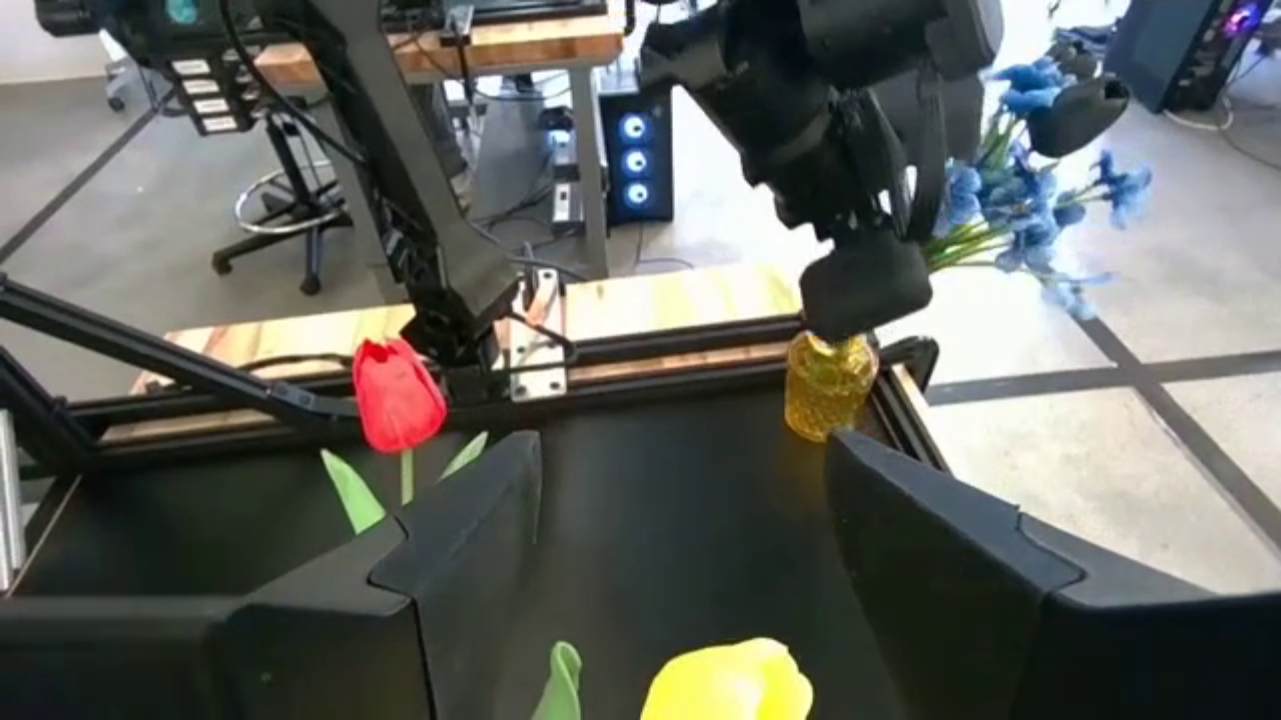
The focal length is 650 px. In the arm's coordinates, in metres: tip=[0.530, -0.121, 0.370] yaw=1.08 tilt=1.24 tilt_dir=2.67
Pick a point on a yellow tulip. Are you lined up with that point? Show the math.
Yellow tulip: pixel (741, 681)
Going straight down, the gripper lands at: (692, 676)
Error right in the image ≈ 0.011 m
Error up in the image ≈ -0.004 m
Image right, in the arm's axes = (cos(yaw), sin(yaw)) = (cos(1.08), sin(1.08)) = (0.471, 0.882)
Image up, in the arm's axes = (-sin(yaw), cos(yaw)) = (-0.882, 0.471)
Move = error right × image right + error up × image up = 0.011 × (0.471, 0.882) + (-0.004) × (-0.882, 0.471) = (0.009, 0.008) m
Target = tip + move = (0.530, -0.121) + (0.009, 0.008) = (0.539, -0.113) m
Distance to move = √(0.009² + 0.008²) = 0.012 m
Lined up (within 0.02 m)? 0.012 < 0.02, so yes
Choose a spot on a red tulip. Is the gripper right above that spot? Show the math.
Red tulip: pixel (397, 393)
Going straight down, the gripper lands at: (692, 676)
Error right in the image ≈ -0.107 m
Error up in the image ≈ 0.112 m
Image right, in the arm's axes = (cos(yaw), sin(yaw)) = (cos(1.08), sin(1.08)) = (0.471, 0.882)
Image up, in the arm's axes = (-sin(yaw), cos(yaw)) = (-0.882, 0.471)
Move = error right × image right + error up × image up = -0.107 × (0.471, 0.882) + 0.112 × (-0.882, 0.471) = (-0.149, -0.042) m
Target = tip + move = (0.530, -0.121) + (-0.149, -0.042) = (0.381, -0.163) m
Distance to move = √((-0.149)² + (-0.042)²) = 0.155 m
Lined up (within 0.02 m)? 0.155 ≥ 0.02, so no
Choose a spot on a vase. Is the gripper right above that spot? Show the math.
Vase: pixel (829, 369)
Going straight down, the gripper lands at: (692, 676)
Error right in the image ≈ 0.129 m
Error up in the image ≈ 0.315 m
Image right, in the arm's axes = (cos(yaw), sin(yaw)) = (cos(1.08), sin(1.08)) = (0.471, 0.882)
Image up, in the arm's axes = (-sin(yaw), cos(yaw)) = (-0.882, 0.471)
Move = error right × image right + error up × image up = 0.129 × (0.471, 0.882) + 0.315 × (-0.882, 0.471) = (-0.217, 0.262) m
Target = tip + move = (0.530, -0.121) + (-0.217, 0.262) = (0.313, 0.141) m
Distance to move = √((-0.217)² + 0.262²) = 0.340 m
Lined up (within 0.02 m)? 0.340 ≥ 0.02, so no
